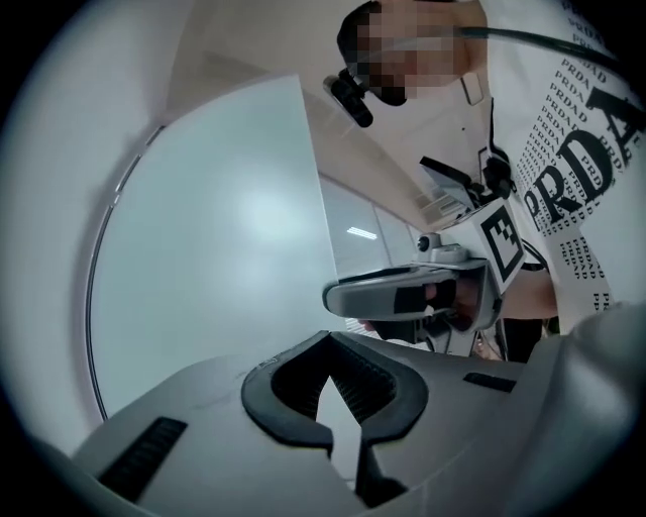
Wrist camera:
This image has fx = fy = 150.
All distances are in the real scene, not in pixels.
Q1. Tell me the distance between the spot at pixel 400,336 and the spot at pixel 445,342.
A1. 4.7 cm

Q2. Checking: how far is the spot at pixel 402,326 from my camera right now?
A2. 14.1 cm

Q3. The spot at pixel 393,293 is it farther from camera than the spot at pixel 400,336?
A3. No

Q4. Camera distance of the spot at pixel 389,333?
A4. 14.7 cm

